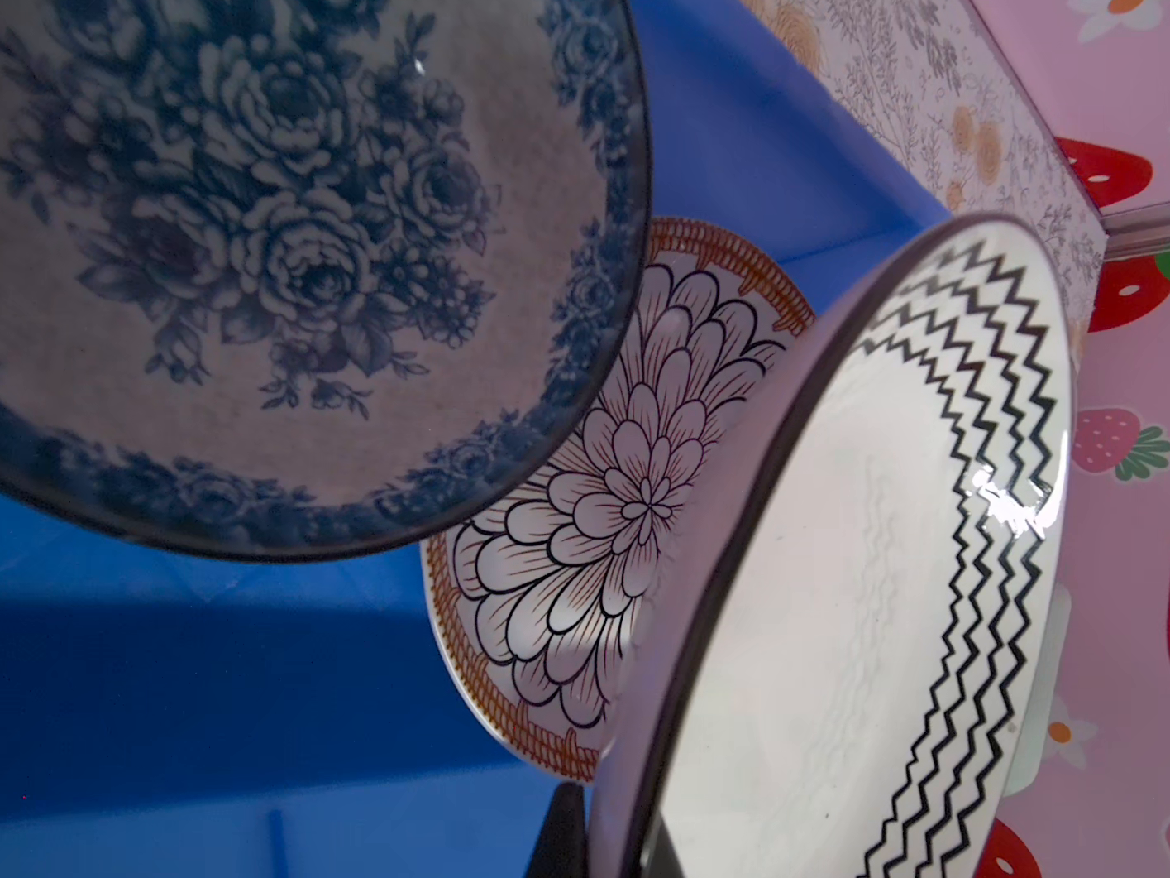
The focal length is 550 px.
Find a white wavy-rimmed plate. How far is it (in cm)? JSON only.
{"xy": [542, 574], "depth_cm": 21.7}
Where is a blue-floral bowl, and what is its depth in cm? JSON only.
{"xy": [239, 226], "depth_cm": 11.1}
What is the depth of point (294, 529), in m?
0.09
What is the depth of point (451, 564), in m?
0.18
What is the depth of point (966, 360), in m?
0.15
